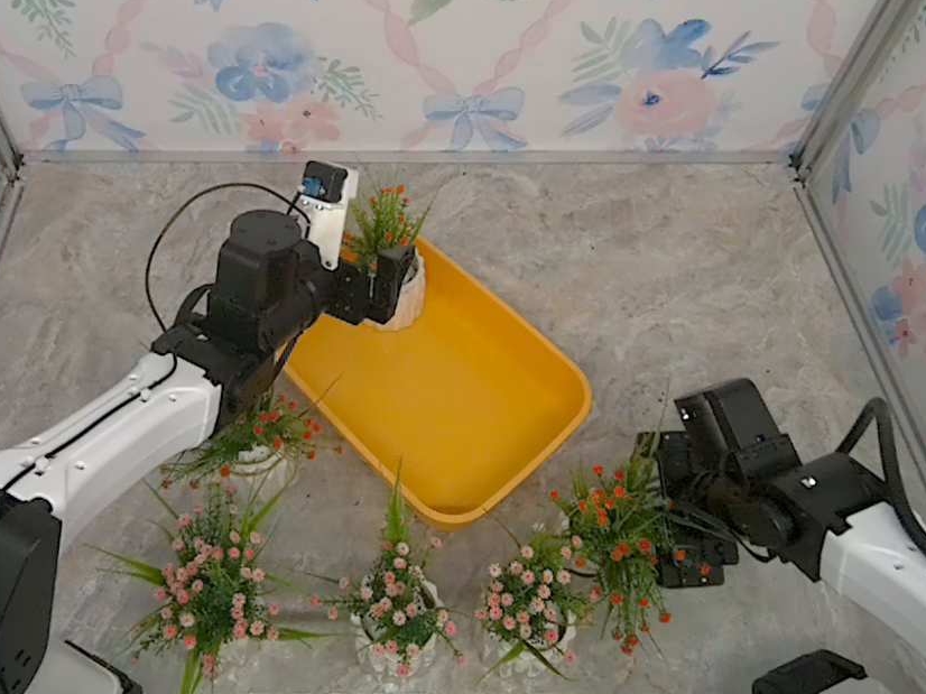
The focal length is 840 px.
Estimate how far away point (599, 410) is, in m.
0.978
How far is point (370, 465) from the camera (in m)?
0.872
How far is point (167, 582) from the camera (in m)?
0.709
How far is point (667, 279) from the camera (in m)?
1.095
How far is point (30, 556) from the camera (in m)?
0.432
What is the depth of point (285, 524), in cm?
90.0
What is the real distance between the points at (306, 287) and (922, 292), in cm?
79.2
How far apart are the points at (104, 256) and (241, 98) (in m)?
0.290
